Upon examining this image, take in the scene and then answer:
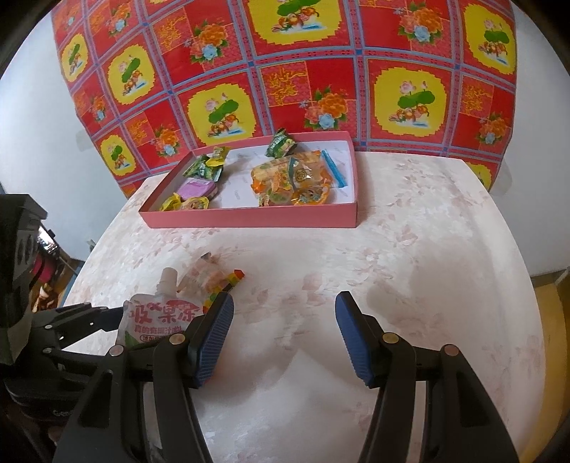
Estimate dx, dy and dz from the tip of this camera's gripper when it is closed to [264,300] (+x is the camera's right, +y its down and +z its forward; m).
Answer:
(-0.019, 0.015, 0.047)

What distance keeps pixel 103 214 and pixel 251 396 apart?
2.647 feet

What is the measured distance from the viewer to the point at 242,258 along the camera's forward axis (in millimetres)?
209

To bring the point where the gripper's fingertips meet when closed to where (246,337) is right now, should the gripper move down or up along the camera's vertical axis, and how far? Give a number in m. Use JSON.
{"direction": "down", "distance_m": 0.041}

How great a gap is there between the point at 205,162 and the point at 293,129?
0.145 m

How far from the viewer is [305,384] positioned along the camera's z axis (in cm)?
12.6

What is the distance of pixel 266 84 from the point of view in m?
0.257

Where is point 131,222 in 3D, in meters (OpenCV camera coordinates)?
(-0.259, -0.027, 0.301)

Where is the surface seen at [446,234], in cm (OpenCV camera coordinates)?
(16.2, -0.4, 17.7)

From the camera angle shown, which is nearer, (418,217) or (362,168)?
(418,217)

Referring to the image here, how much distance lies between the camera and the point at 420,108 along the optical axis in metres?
0.232

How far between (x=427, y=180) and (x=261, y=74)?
269 millimetres

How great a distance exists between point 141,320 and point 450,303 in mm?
239

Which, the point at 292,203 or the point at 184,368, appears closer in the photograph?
the point at 184,368

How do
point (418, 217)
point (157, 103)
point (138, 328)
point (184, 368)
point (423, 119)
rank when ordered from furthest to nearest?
point (157, 103), point (423, 119), point (418, 217), point (138, 328), point (184, 368)

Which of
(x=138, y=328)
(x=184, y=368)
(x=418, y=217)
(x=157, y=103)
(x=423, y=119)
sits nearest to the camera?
(x=184, y=368)

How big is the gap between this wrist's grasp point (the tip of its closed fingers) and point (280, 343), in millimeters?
46

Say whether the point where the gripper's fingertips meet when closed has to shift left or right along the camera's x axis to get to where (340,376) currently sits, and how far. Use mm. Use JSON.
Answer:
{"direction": "right", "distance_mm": 36}

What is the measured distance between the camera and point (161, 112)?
0.297 m

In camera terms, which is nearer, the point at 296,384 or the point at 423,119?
the point at 296,384

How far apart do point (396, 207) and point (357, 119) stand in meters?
0.155

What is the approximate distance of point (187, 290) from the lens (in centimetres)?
17.7

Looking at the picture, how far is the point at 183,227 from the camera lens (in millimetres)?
259

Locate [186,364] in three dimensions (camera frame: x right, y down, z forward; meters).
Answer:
(-0.036, 0.046, 0.064)

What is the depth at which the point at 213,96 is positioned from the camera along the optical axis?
27.8 centimetres

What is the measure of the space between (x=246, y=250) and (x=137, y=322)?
0.124 m

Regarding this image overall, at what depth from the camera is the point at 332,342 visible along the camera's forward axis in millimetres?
143
